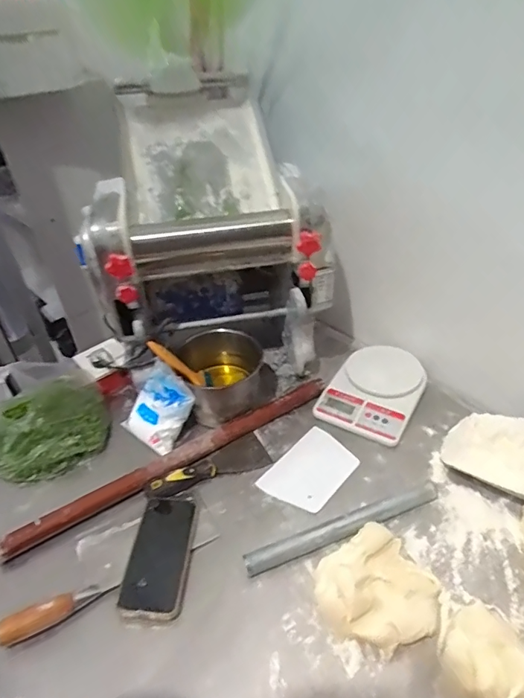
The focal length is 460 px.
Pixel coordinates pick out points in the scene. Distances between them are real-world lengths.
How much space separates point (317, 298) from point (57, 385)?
0.463 metres

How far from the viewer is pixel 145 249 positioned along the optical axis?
0.686m

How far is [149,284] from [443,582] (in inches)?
24.92

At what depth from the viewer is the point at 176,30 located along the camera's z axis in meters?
0.872

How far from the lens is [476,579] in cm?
58.4

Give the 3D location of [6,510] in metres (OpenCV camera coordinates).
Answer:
(-0.382, 0.241, 0.681)

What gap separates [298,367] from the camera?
854mm

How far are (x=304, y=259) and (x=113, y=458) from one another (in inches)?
18.25

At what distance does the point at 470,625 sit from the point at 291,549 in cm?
22.1

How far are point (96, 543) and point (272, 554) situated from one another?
245 mm

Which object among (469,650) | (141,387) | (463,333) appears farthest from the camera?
(463,333)

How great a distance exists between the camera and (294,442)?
773 millimetres

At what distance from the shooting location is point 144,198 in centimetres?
77.6

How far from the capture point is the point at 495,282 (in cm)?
88.7

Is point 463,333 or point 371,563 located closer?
point 371,563

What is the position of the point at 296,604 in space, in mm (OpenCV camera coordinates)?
(43, 318, 567)

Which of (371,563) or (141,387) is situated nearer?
(371,563)

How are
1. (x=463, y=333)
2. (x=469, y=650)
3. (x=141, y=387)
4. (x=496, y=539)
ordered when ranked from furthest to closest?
(x=463, y=333) → (x=141, y=387) → (x=496, y=539) → (x=469, y=650)

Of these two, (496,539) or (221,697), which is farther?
(496,539)

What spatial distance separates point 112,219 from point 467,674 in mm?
686

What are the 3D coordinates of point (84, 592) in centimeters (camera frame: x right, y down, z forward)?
(-22.1, 30.4, 56.8)

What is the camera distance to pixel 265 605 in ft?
1.854

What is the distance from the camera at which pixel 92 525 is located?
66.9 centimetres
